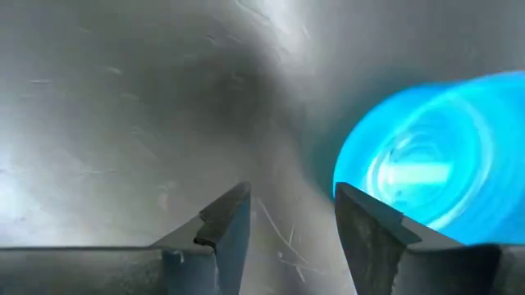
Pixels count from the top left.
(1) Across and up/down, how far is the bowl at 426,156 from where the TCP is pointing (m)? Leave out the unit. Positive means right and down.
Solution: [0.073, -0.005]
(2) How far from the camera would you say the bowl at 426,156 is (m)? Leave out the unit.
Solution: 0.135
